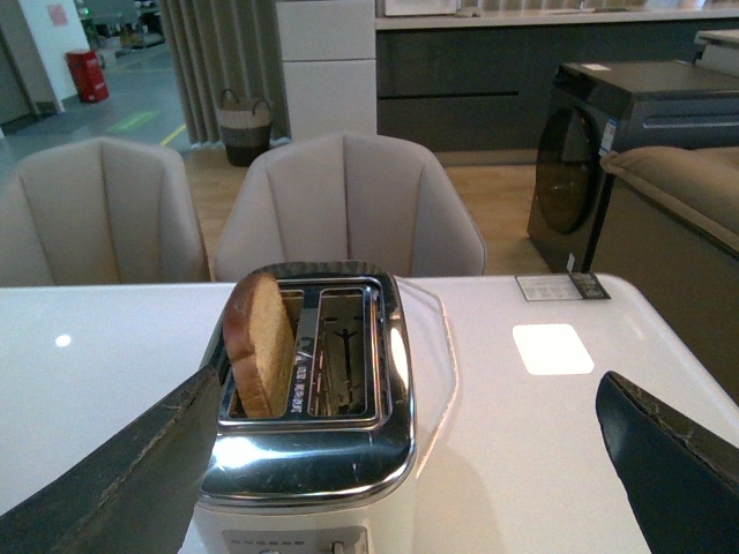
- bread (x, y): column 259, row 344
- depth to the washing machine: 1.539 m
